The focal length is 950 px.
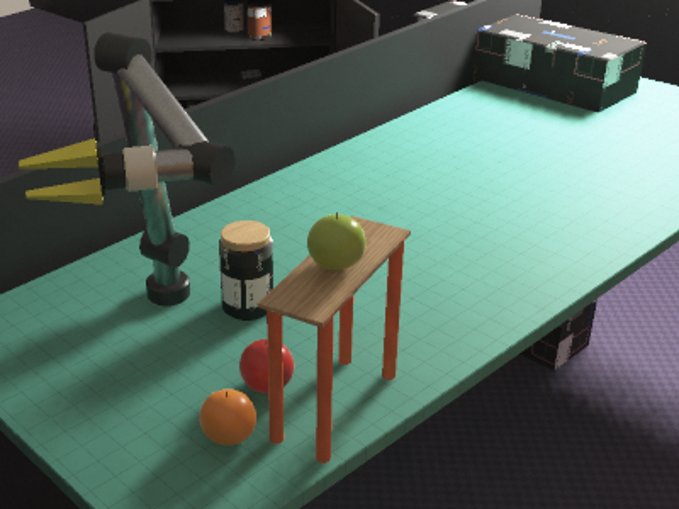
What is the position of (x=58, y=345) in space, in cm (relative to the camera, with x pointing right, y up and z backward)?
(-46.8, -15.3, -154.7)

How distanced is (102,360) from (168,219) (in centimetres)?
26.2

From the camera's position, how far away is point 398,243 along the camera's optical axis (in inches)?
53.84

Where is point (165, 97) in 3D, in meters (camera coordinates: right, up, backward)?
(-0.249, 0.228, -1.358)

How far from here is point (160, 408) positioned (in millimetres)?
1421

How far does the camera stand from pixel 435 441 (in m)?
2.53

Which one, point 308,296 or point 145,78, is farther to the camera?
point 145,78

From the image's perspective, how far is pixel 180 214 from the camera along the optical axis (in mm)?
1947

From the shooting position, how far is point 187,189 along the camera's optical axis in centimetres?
197.6

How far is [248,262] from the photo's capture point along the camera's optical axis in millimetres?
1560

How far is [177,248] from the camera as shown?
5.295 ft

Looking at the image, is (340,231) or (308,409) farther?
(308,409)

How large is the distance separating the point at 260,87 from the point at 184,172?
0.75m

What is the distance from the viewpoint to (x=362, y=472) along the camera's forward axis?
2424 mm

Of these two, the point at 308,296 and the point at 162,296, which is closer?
the point at 308,296

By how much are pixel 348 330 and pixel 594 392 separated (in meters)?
1.43

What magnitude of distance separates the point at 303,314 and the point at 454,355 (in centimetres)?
42.6
